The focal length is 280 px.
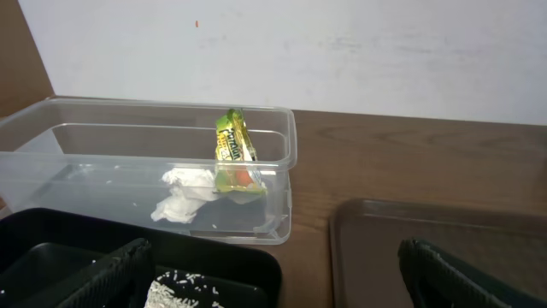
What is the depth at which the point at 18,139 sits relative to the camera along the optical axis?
1.024 ft

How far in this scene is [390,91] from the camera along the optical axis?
0.58m

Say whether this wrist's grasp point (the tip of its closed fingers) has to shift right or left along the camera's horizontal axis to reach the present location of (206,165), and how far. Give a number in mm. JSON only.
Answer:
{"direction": "left", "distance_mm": 61}

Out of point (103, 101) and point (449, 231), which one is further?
point (103, 101)

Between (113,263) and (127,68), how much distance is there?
2.061ft

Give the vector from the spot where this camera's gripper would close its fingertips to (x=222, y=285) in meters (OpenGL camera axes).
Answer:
(-0.049, -0.088, -0.162)

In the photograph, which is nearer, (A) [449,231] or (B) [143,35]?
(A) [449,231]

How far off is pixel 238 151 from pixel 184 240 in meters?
0.12

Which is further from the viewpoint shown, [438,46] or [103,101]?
[438,46]

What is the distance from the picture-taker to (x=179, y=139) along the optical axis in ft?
1.25

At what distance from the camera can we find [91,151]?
1.288ft

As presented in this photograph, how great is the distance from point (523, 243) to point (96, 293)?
41.7 centimetres

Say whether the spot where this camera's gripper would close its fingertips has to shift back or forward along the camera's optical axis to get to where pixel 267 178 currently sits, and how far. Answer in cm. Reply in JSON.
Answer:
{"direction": "forward", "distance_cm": 16.5}

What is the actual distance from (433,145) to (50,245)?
57.4cm

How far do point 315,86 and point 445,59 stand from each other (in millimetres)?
257

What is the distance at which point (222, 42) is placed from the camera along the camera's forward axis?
55.3 cm

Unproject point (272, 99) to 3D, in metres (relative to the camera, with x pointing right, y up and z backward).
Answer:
(-0.008, 0.119, -0.607)

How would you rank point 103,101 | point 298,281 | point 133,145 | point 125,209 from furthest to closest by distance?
point 133,145
point 103,101
point 125,209
point 298,281

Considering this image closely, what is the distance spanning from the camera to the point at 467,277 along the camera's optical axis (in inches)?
2.58

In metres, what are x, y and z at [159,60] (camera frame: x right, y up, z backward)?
(-0.245, 0.197, -0.581)

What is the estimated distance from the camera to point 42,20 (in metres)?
0.56

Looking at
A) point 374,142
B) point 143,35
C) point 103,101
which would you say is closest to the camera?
point 103,101

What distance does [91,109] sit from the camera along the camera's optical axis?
1.177 ft

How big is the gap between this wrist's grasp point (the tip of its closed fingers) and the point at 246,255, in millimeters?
166

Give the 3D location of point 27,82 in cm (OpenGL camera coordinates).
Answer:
(-52.3, 15.1, -57.9)

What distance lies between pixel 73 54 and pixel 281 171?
1.961 feet

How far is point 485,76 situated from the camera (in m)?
0.55
